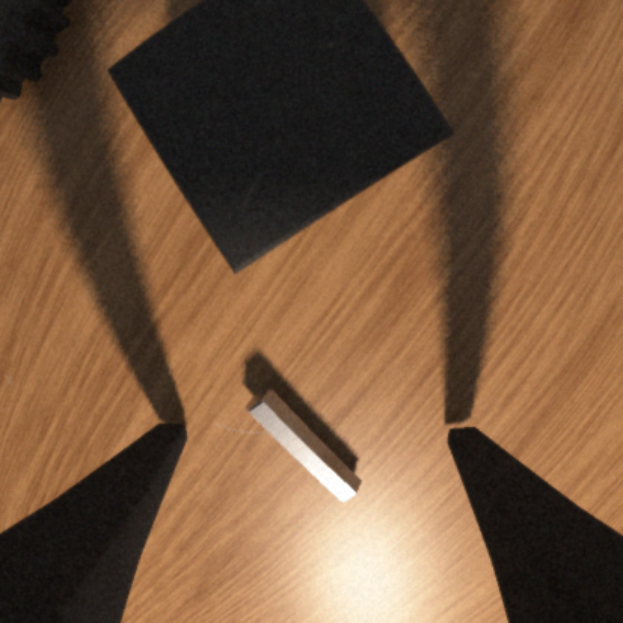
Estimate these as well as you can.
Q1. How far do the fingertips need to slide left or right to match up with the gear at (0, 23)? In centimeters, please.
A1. Left by 7.7 cm

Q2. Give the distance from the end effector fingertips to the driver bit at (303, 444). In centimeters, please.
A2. 0.6 cm

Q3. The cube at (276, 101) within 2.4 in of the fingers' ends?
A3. No

